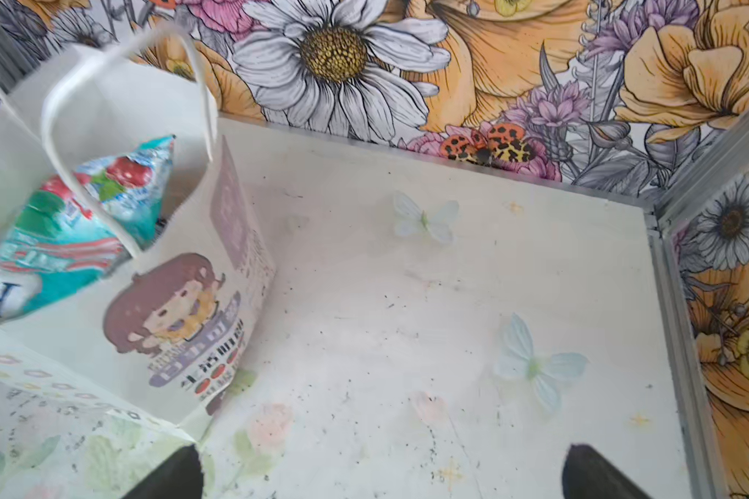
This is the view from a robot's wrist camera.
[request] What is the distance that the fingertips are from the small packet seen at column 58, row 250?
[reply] Around 250 mm to the small packet seen at column 58, row 250.
